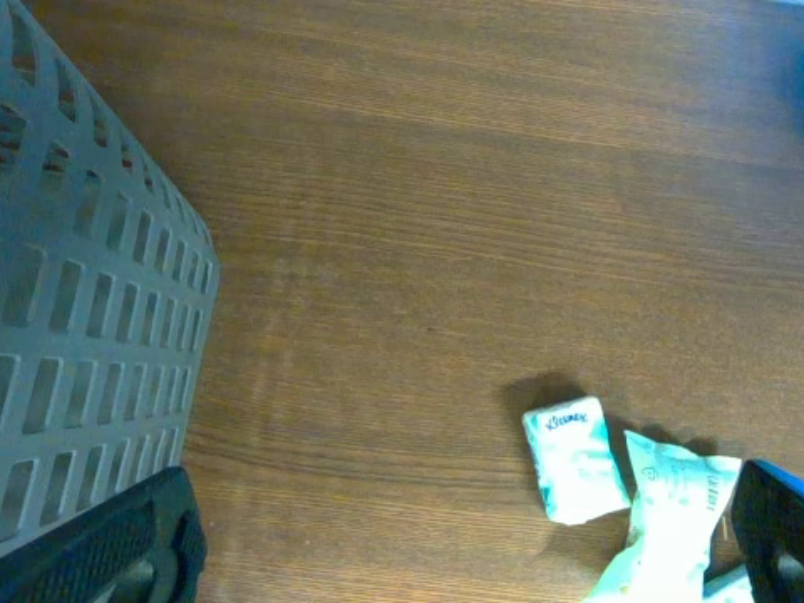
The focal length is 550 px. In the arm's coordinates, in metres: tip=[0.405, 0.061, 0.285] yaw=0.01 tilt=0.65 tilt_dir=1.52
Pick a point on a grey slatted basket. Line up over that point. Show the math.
Grey slatted basket: at (47, 335)
Going straight down, the gripper lands at: (450, 429)
Gap right in the picture ~ -0.154 m
Gap up in the picture ~ 0.041 m
Picture right, in the arm's axes = (cos(yaw), sin(yaw)) = (cos(0.01), sin(0.01)) = (1.000, 0.010)
Picture up, in the arm's axes = (-sin(yaw), cos(yaw)) = (-0.010, 1.000)
Move = gap right * picture right + gap up * picture up = -0.154 * (1.000, 0.010) + 0.041 * (-0.010, 1.000) = (-0.154, 0.039) m
Goal = tip + move = (0.405, 0.061) + (-0.154, 0.039) = (0.251, 0.100) m
Length of the move = sqrt((-0.154)**2 + 0.039**2) = 0.159 m
Lined up before moving (within 0.02 m)? 0.159 >= 0.02, so no
